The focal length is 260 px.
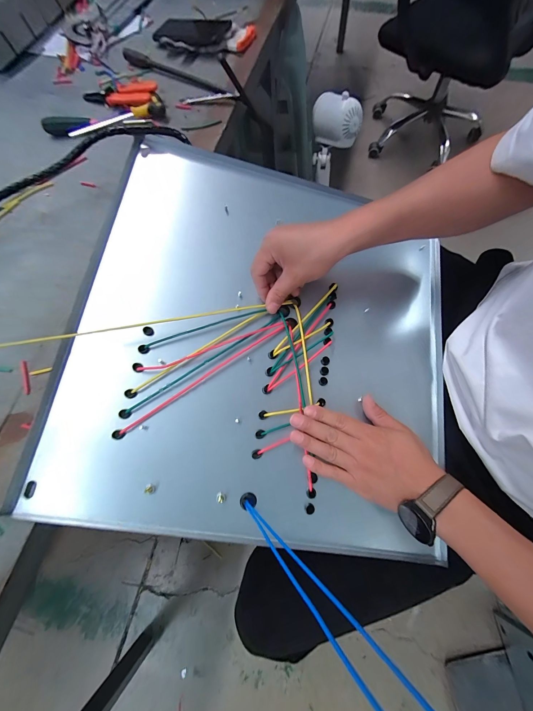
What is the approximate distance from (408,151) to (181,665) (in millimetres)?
2123

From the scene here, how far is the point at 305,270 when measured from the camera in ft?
1.084

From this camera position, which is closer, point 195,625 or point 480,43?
point 195,625

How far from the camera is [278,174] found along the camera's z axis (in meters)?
0.431

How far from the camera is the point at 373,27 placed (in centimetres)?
148.3

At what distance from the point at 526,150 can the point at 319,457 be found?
1.274 ft

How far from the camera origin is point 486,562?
0.245 m

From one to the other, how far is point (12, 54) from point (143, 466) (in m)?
0.868

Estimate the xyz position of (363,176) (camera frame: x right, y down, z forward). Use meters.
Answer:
(0.481, -0.859, 1.273)

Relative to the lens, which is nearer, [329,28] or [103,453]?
[103,453]

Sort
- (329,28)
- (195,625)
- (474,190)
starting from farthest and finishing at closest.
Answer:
(329,28)
(195,625)
(474,190)

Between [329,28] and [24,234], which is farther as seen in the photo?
[329,28]

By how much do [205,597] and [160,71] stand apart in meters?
1.294

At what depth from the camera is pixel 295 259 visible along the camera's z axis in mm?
326

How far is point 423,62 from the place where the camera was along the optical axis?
3.041ft

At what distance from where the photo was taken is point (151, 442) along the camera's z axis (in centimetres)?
33.2

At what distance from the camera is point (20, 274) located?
1.378 feet

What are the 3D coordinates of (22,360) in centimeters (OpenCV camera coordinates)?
(-31.9, 0.9, 36.8)

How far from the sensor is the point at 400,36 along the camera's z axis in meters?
0.936

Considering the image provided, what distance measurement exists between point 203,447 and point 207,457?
1.4 cm

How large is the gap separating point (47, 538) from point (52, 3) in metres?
1.003

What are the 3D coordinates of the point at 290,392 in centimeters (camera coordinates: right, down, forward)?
(3.6, 5.3, 36.2)

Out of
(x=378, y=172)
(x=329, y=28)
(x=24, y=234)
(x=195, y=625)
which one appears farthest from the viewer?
(x=329, y=28)
